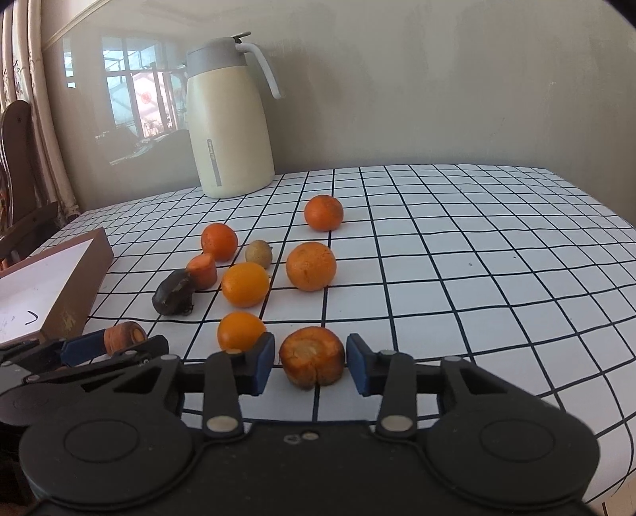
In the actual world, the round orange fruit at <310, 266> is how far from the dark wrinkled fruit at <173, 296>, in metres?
0.108 m
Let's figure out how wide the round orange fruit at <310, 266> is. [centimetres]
3.8 cm
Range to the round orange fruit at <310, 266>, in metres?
0.217 m
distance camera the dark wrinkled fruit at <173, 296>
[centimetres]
21.0 cm
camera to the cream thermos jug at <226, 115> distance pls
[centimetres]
39.2 cm
